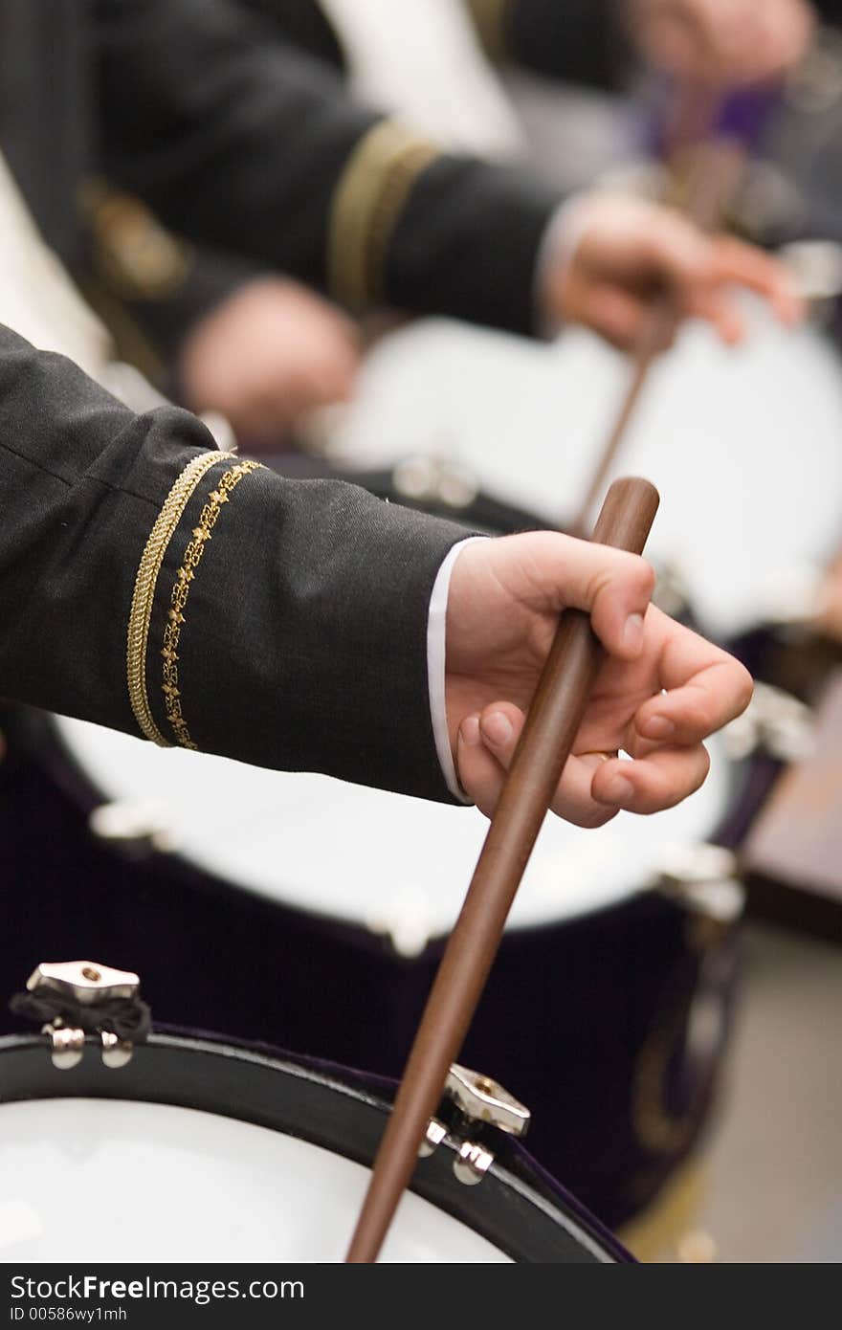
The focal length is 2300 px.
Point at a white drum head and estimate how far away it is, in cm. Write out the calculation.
Location: (371, 839)
Endpoints: (95, 786), (712, 834)
Apparent size = sqrt((712 - 95)^2 + (834 - 786)^2) = 619 px
True size ≈ 32.1 cm
Depth = focal length * true size / apparent size = 2300 * 32.1 / 619 = 119.3 cm
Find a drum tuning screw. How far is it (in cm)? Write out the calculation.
Location: (486, 1101)
Endpoints: (449, 1076), (527, 1127)
Apparent size = sqrt((527 - 449)^2 + (1127 - 1076)^2) = 93 px
True size ≈ 3.4 cm
Depth = focal length * true size / apparent size = 2300 * 3.4 / 93 = 84.1 cm
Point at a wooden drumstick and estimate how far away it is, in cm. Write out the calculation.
Location: (495, 878)
Endpoints: (357, 1261), (638, 484)
Apparent size = sqrt((638 - 357)^2 + (1261 - 484)^2) = 826 px
True size ≈ 29.8 cm
Depth = focal length * true size / apparent size = 2300 * 29.8 / 826 = 83.0 cm
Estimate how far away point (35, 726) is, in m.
1.219
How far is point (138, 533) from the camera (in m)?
0.912
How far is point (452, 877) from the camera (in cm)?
117.1
